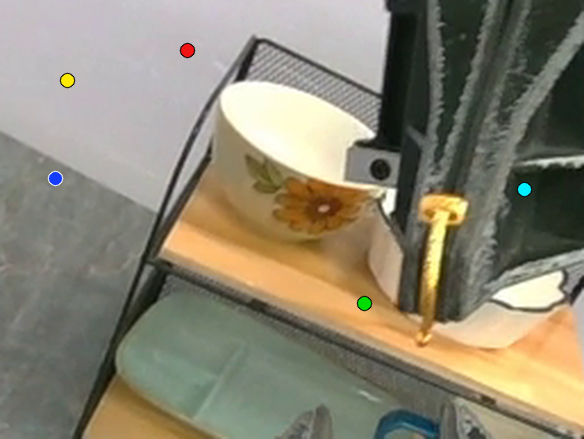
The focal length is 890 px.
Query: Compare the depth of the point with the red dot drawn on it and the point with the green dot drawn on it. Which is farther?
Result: the point with the red dot drawn on it
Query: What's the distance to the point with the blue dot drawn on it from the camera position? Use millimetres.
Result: 839 mm
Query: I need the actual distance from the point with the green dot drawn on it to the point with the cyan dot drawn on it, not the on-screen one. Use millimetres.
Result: 347 mm
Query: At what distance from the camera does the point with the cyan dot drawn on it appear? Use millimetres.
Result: 201 mm
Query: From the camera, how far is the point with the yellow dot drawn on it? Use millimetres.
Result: 883 mm
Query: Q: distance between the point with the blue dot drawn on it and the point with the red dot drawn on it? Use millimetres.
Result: 165 mm
